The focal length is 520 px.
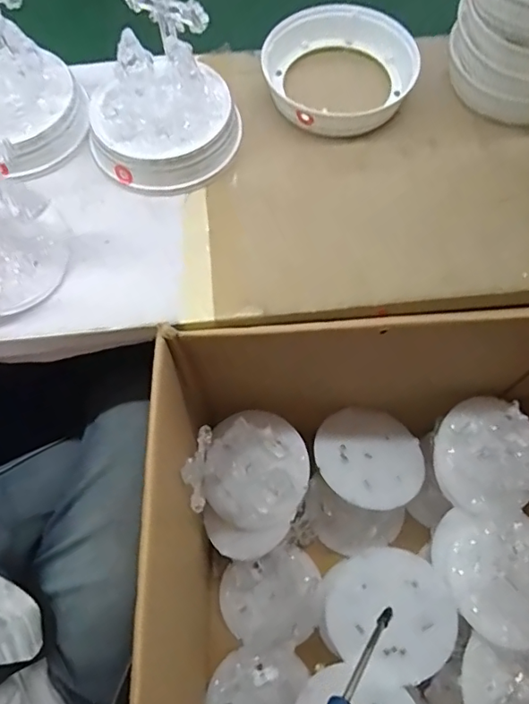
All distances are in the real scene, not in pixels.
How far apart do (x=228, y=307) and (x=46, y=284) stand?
164 mm

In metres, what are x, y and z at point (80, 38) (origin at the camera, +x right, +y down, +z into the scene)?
(-0.288, -0.488, 0.834)

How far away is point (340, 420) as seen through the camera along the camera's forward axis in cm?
63.6

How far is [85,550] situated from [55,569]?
0.038m

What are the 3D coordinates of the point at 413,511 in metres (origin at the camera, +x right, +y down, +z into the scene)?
(0.199, 0.214, 0.694)

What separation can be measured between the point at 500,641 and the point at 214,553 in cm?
34.2

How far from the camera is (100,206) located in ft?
1.724

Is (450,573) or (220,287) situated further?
(450,573)

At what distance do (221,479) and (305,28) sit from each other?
1.634 ft

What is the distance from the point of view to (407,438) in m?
0.638

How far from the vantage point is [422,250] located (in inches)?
19.75

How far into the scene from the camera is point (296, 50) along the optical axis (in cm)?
57.9

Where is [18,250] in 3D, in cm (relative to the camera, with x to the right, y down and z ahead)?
(-21.6, -8.9, 46.2)

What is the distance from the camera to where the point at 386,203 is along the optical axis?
520 millimetres

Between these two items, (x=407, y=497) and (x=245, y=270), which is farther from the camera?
(x=407, y=497)

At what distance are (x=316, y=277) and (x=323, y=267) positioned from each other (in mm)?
12

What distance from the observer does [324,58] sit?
0.593m

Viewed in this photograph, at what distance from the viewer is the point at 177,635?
1.961 ft

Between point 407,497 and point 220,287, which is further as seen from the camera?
point 407,497

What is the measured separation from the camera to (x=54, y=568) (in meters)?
0.518

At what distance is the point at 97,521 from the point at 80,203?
31.9 cm
